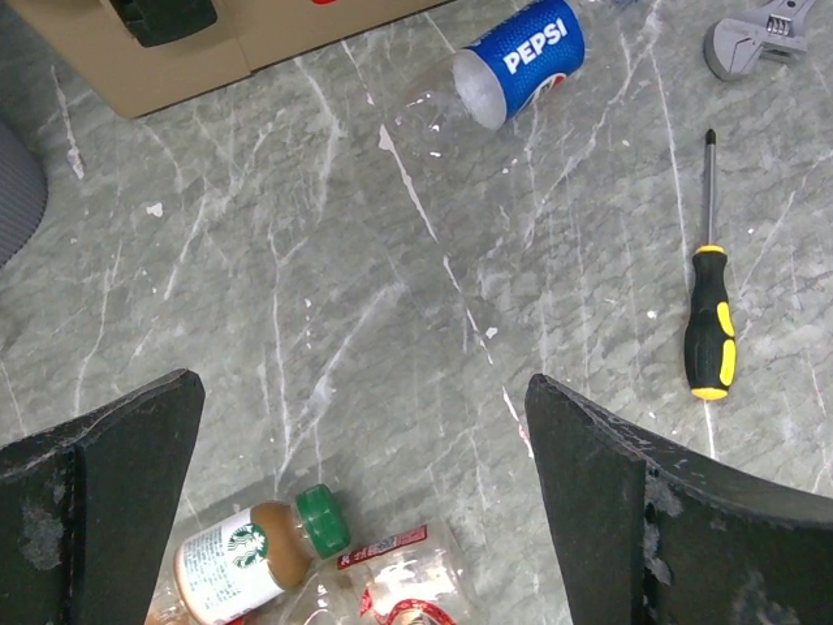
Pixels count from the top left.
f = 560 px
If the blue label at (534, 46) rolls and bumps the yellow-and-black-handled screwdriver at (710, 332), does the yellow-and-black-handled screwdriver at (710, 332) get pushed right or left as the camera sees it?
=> Right.
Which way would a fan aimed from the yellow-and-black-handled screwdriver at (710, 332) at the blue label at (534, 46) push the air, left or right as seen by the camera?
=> Left.
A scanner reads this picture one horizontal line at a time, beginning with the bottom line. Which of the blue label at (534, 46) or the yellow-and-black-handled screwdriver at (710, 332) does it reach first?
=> The yellow-and-black-handled screwdriver.
